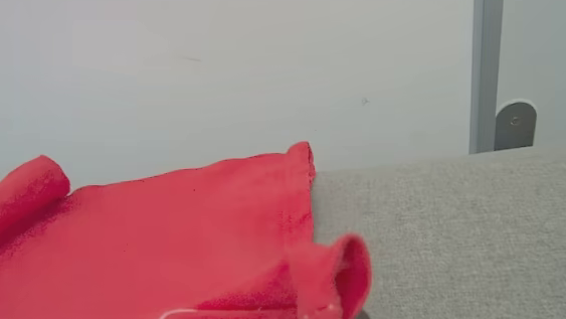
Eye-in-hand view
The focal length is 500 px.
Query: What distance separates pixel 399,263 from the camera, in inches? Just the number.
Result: 9.4
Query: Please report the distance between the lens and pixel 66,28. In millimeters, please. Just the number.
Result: 483
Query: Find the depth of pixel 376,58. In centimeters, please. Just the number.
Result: 46.7
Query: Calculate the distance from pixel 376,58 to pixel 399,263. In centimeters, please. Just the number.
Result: 27.0
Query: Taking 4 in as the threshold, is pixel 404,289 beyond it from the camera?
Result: yes
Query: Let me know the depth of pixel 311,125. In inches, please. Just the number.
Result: 20.3
